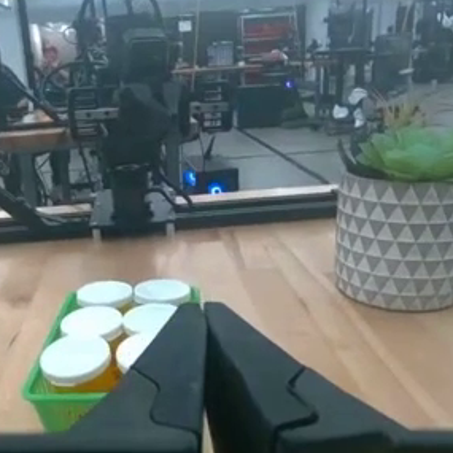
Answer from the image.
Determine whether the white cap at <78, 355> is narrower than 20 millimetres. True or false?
False
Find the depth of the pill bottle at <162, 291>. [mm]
413 millimetres, roughly.
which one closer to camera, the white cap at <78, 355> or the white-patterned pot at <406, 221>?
The white cap, it seems.
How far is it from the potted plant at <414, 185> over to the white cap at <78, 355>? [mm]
Best guess: 327 millimetres.
